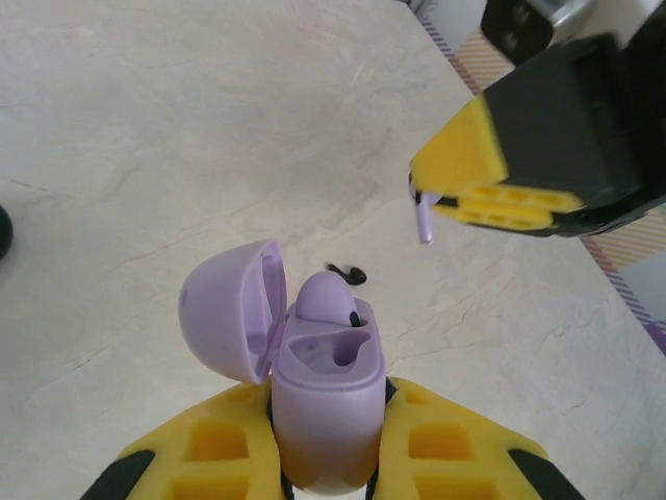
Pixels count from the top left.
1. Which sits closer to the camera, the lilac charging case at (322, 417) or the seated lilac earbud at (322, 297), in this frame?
the lilac charging case
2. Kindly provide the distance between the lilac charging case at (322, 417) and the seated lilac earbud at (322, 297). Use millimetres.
27 mm
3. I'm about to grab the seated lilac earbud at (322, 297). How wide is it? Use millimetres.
12 mm
